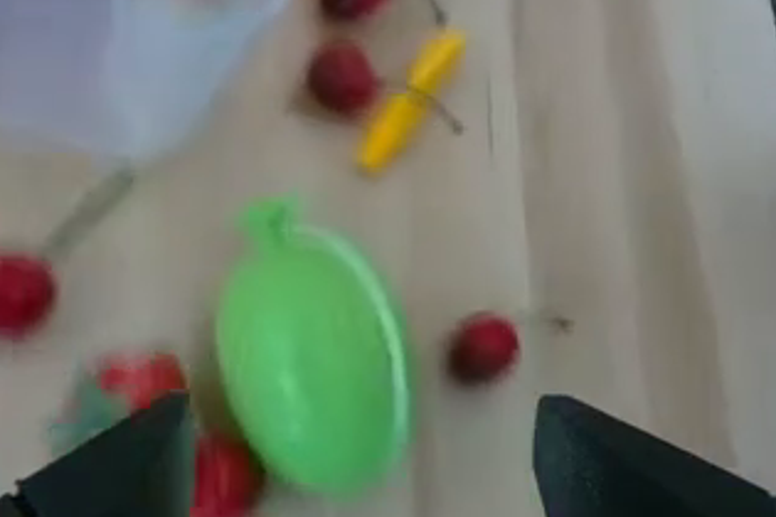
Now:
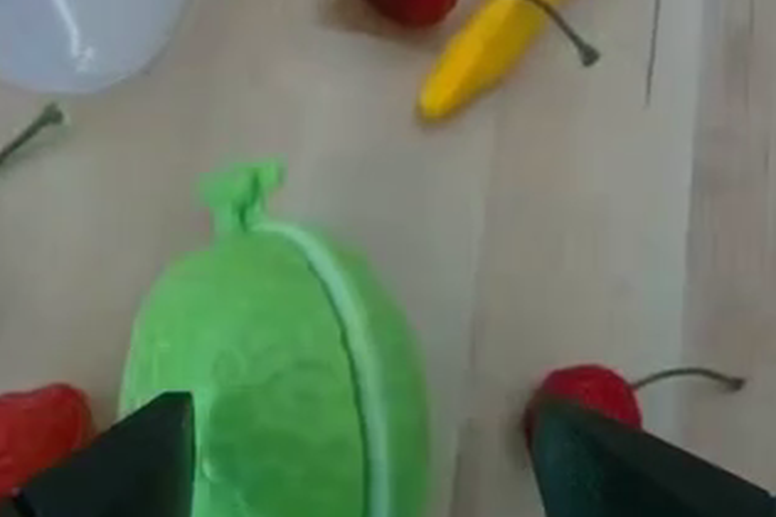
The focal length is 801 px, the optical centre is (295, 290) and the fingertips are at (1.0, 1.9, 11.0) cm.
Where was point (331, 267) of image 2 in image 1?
[352, 257]
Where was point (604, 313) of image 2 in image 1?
[485, 288]
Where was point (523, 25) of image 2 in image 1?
[417, 112]
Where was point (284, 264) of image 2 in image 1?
[323, 256]
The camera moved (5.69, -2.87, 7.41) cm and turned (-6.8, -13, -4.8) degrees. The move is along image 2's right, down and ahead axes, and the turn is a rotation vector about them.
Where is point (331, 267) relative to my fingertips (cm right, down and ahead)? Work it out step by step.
Same point in image 1: (352, 257)
Lens distortion: small
Without the rotation = (352, 257) rotated by (6.8, 13, 4.8) degrees = (550, 170)
Disparity in x = 550 − 331 = 219 px
Pixels from centre = 550 − 295 = 255 px
Depth = (focal length × move right − pixels from centre × move ahead) / disparity = (801 × 5.69 − 255 × 7.41) / 219 = (4557.69 − 1889.55) / 219 = 2668.14 / 219 = 12.2 cm
Right of the camera = (x − centre x) × depth / focal length = (331 − 295) × 12.2 / 801 = 0.5 cm
Down from the camera = (y − centre y) × depth / focal length = (267 − 290) × 12.2 / 801 = -0.4 cm
Offset = (right, down, depth) − fingertips = (0.5, -0.4, 12.2) − (1.0, 1.9, 11.0) = (-0.5, -2.3, 1.2) cm
Is that point where the fingertips would close? no
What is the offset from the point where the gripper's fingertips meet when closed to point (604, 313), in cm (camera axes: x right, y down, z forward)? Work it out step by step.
Same point in image 1: (485, 288)
Lens distortion: small
Without the rotation = (485, 288) rotated by (6.8, 13, 4.8) degrees = (697, 213)
Disparity in y = 213 − 313 = -100 px
Pixels from centre = 213 − 290 = -77 px
Depth = (focal length × move down − pixels from centre × move ahead) / disparity = (801 × (-2.87) − (-77) × 7.41) / (-100) = (-2298.87 − (-570.57)) / (-100) = -1728.3 / (-100) = 17.3 cm
Right of the camera = (x − centre x) × depth / focal length = (604 − 295) × 17.3 / 801 = 6.7 cm
Down from the camera = (y − centre y) × depth / focal length = (313 − 290) × 17.3 / 801 = 0.5 cm
Offset = (right, down, depth) − fingertips = (6.7, 0.5, 17.3) − (1.0, 1.9, 11.0) = (5.7, -1.4, 6.3) cm
Is that point where the fingertips would close? no
